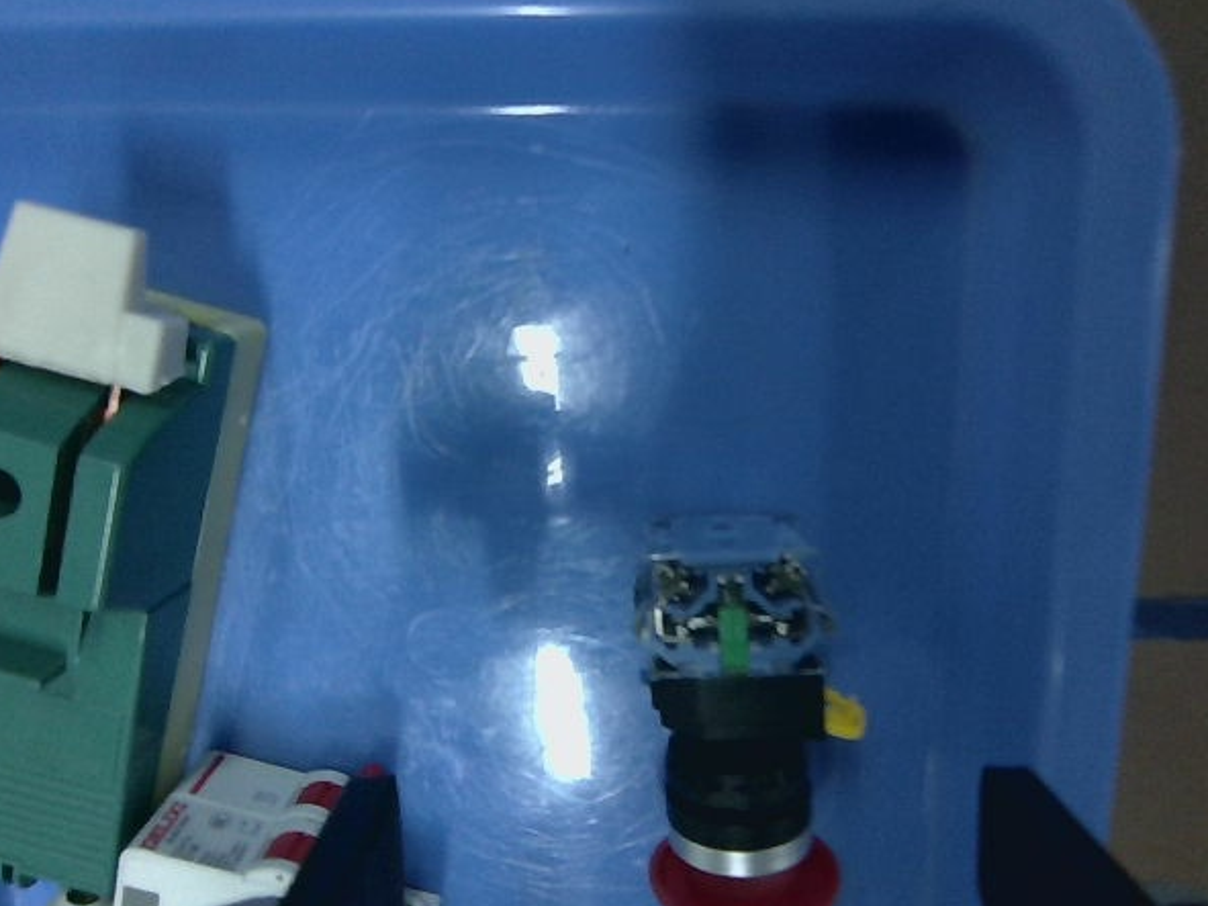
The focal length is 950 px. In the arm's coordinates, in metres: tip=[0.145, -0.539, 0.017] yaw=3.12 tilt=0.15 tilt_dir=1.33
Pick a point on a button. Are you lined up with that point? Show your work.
Button: at (695, 878)
Spot straight below the gripper: (681, 790)
Gap right in the picture ≈ 0.002 m
Gap up in the picture ≈ -0.017 m
Picture right, in the arm's axes = (cos(yaw), sin(yaw)) = (cos(3.12), sin(3.12)) = (-1.000, 0.022)
Picture up, in the arm's axes = (-sin(yaw), cos(yaw)) = (-0.022, -1.000)
Move = gap right × picture right + gap up × picture up = 0.002 × (-1.000, 0.022) + (-0.017) × (-0.022, -1.000) = (-0.002, 0.017) m
New position = tip + move = (0.145, -0.539) + (-0.002, 0.017) = (0.143, -0.522) m
Length of the move = √((-0.002)² + 0.017²) = 0.017 m
Lined up (within 0.02 m)? 0.017 < 0.02, so yes
